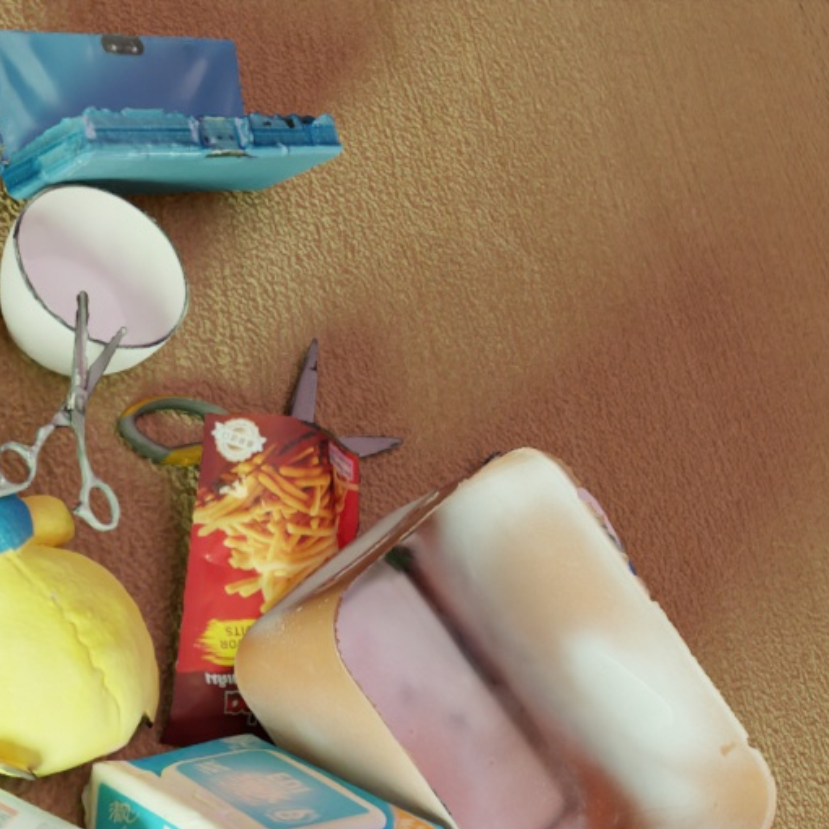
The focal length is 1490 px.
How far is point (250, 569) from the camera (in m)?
0.877
